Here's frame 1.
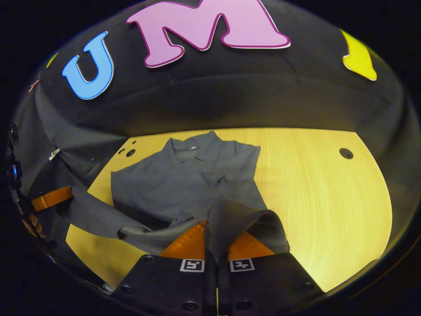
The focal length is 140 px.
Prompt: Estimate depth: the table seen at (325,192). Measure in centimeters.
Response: Approx. 23.8 centimetres.

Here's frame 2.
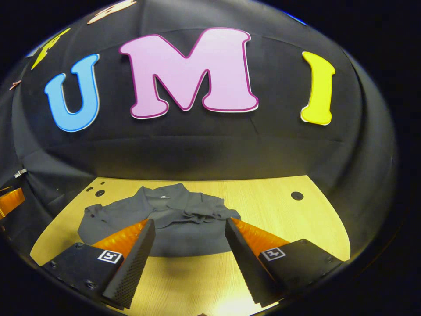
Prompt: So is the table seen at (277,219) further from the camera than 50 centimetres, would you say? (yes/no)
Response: No.

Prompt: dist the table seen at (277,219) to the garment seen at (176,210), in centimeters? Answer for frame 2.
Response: Approx. 31.9 centimetres.

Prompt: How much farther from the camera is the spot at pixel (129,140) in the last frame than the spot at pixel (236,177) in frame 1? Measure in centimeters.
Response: 7.7 centimetres.

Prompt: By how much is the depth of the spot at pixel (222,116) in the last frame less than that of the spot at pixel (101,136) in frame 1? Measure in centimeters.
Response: 24.2 centimetres.

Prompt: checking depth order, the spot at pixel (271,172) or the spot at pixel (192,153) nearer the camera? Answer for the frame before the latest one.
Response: The spot at pixel (271,172).

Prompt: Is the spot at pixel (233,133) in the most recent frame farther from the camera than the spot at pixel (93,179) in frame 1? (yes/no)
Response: No.

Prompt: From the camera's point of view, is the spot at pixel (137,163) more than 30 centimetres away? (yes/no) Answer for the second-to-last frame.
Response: Yes.

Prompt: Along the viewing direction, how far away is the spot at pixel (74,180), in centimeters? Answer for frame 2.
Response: Approx. 49.4 centimetres.

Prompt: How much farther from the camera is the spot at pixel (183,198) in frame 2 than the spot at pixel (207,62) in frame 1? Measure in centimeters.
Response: 19.7 centimetres.

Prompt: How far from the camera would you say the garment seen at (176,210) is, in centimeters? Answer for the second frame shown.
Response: Approx. 40.4 centimetres.

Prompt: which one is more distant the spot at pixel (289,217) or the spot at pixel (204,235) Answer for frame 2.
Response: The spot at pixel (289,217).

